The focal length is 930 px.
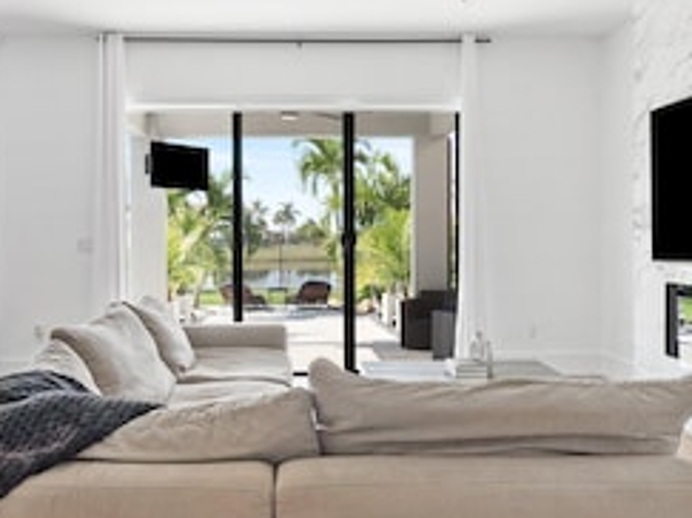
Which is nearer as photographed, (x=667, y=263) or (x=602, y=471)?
(x=602, y=471)

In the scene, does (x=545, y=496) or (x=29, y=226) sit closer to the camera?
(x=545, y=496)

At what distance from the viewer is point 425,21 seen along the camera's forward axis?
22.2 feet

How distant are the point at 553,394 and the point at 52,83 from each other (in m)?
5.80

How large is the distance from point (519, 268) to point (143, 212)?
305 cm

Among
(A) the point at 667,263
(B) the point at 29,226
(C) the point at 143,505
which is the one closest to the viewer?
(C) the point at 143,505

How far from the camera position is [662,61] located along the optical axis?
5541 millimetres

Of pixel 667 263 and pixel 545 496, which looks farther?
pixel 667 263

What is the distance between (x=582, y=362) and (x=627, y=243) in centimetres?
107

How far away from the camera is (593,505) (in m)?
2.12

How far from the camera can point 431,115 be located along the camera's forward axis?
24.8 ft

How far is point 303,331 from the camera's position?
766 cm

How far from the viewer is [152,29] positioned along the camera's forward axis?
6.89 metres

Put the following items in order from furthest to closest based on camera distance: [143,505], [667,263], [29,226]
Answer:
[29,226] > [667,263] > [143,505]

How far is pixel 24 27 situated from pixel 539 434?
18.8 feet

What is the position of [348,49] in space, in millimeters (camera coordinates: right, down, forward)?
(15, -1641, 7283)

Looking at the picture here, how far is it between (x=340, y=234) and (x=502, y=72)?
1814 millimetres

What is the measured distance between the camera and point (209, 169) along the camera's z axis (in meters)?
7.52

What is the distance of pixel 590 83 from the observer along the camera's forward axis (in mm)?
7456

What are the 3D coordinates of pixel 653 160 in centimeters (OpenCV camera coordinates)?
(179, -58, 553)

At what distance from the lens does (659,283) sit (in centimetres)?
565

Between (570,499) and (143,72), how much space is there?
5.80m

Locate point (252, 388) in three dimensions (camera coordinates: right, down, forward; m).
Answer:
(-0.43, 0.58, 4.23)
